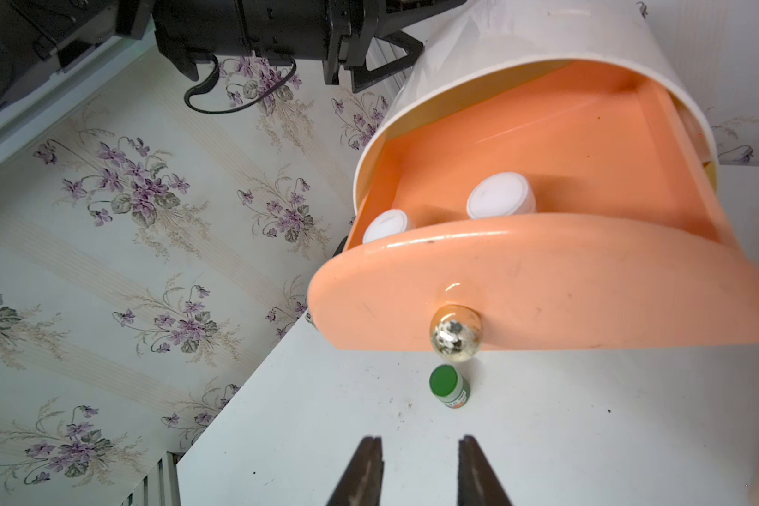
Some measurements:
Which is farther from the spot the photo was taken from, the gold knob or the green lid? the green lid
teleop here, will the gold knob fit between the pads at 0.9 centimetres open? no
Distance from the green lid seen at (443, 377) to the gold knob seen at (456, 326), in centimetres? 20.6 centimetres
